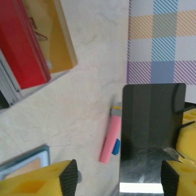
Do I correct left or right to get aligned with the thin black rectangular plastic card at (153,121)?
Right
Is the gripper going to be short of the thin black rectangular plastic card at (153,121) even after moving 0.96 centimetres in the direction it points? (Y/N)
Y
